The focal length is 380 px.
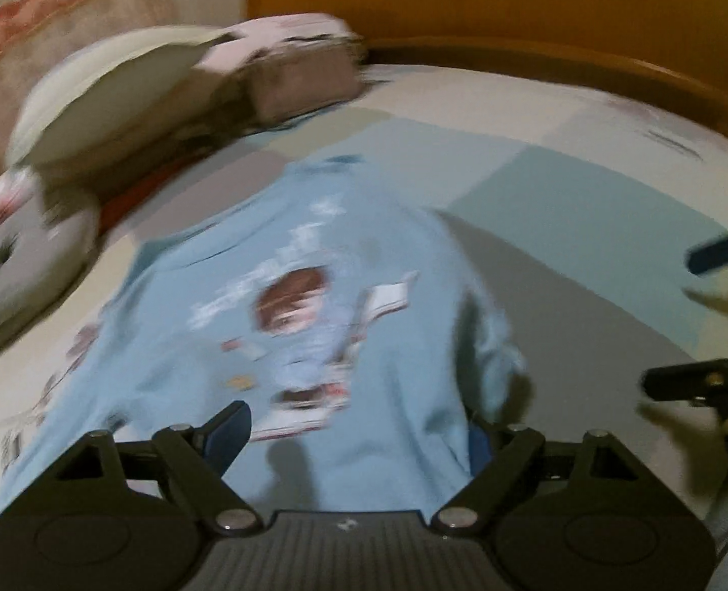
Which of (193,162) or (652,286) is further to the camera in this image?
(193,162)

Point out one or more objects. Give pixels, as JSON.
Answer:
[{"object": "light blue shirt", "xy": [352, 292]}]

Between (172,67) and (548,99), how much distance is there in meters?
0.622

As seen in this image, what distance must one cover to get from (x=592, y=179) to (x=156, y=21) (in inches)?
96.73

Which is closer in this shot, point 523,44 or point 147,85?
point 147,85

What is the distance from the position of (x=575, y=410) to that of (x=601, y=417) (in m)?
0.016

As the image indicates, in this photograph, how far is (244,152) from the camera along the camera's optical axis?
568mm

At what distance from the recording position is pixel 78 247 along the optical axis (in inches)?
16.52

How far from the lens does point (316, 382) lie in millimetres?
208

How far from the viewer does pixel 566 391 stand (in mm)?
185

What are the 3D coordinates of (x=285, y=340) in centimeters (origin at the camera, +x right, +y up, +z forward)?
(-5.2, -3.0, 24.8)

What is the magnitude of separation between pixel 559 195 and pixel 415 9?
726mm

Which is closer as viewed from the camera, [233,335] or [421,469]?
[421,469]

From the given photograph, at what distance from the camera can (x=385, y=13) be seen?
0.787 metres

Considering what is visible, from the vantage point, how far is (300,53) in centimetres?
59.7

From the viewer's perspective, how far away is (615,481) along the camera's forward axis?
0.200 feet

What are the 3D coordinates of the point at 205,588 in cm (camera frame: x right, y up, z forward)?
(-2.2, -4.2, 3.9)

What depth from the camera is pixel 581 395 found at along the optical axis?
18.1 cm
